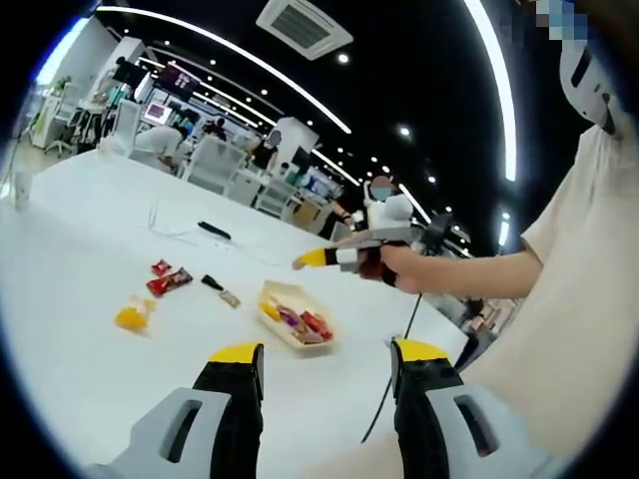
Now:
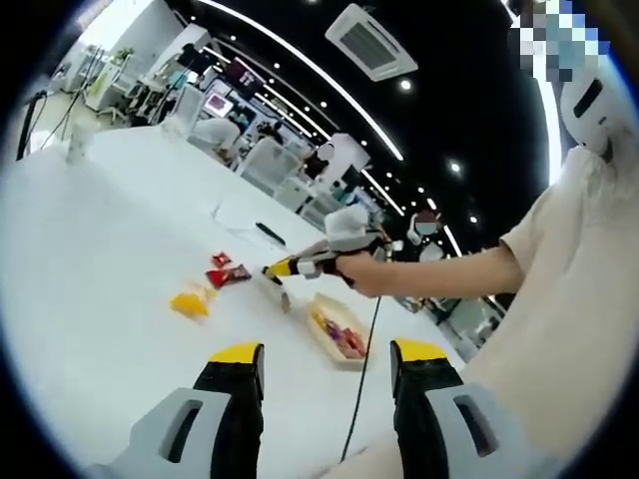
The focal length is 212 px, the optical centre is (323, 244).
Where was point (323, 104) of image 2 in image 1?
[264, 91]
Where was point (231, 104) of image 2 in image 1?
[170, 109]
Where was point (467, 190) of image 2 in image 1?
[420, 151]
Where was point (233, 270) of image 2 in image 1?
[172, 276]
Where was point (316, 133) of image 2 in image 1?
[261, 122]
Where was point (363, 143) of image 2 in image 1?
[309, 123]
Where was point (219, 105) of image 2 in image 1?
[158, 113]
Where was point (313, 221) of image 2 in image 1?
[270, 210]
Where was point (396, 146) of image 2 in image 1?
[342, 120]
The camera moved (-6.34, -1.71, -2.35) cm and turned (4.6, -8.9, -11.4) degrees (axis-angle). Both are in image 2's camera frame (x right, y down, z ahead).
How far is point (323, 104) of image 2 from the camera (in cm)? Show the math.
Match in image 1: (264, 91)
Lens distortion: too large to triangulate
Depth by eye ~ 469.5 cm
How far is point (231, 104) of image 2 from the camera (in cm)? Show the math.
Match in image 1: (170, 109)
Lens distortion: too large to triangulate
Depth by eye ~ 213.1 cm
